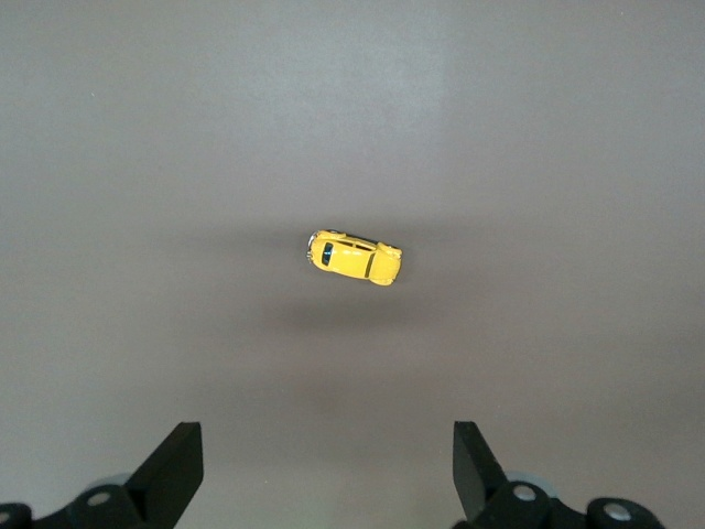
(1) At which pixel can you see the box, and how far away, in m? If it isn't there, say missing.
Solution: missing
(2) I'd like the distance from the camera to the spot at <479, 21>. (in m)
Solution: 0.444 meters
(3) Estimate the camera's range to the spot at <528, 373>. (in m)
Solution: 0.556 meters
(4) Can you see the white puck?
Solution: no
